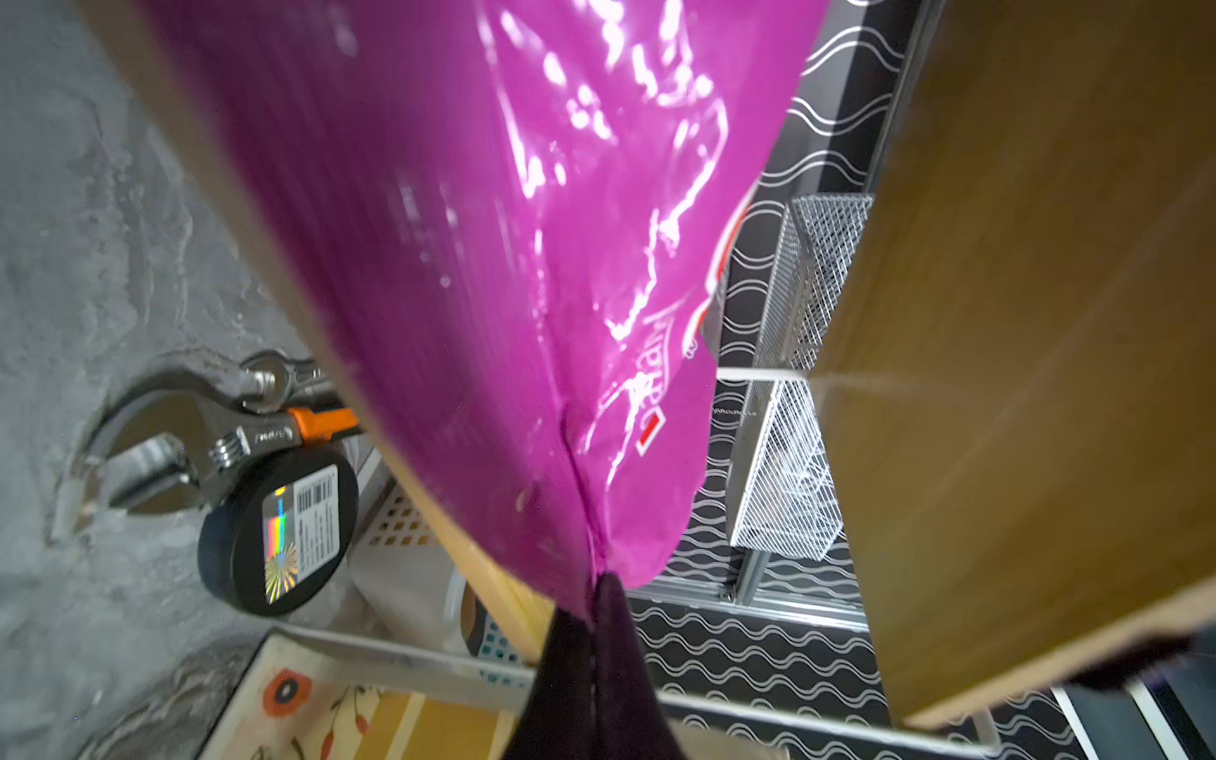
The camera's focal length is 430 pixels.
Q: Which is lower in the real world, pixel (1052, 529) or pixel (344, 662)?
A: Pixel (344, 662)
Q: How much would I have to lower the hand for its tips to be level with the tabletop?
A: 8.0 in
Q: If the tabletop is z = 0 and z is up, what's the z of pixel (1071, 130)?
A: 12.9 in
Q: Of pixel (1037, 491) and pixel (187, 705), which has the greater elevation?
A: Pixel (1037, 491)
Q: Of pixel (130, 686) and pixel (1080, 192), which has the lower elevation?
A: Pixel (130, 686)
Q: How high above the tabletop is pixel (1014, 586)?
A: 12.6 in
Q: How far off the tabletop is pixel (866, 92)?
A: 14.0 in
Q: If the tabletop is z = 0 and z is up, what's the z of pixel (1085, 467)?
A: 12.7 in
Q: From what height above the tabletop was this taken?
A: 8.7 in
